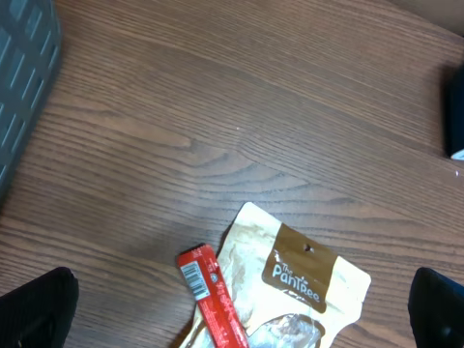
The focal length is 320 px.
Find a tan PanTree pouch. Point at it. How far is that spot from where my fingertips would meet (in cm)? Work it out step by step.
Where the fingertips would meet: pixel (234, 286), depth ~ 9.5 cm
Tan PanTree pouch: pixel (298, 288), depth ~ 29.3 cm
Forward = object depth - fingertip depth = 29.3 - 9.5 = 19.8 cm
Right of the fingertips ~ 5.7 cm
Down from the fingertips ~ 7.2 cm
Straight-line distance = sqrt(forward**2 + right**2 + down**2) = sqrt(19.8**2 + 5.7**2 + 7.2**2) = 21.8 cm
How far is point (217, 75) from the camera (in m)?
0.33
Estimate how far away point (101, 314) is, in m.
0.28
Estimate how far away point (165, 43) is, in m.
0.32
